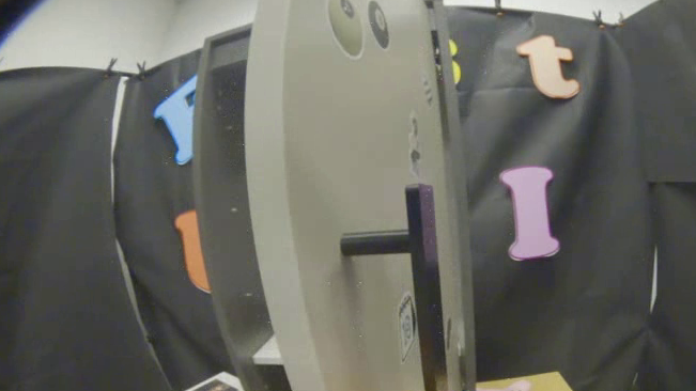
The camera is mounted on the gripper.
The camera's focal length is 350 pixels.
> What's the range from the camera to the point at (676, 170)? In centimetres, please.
61.6
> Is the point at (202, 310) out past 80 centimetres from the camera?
yes
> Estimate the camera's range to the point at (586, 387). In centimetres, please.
74.0
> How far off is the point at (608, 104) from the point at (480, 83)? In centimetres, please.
41.7
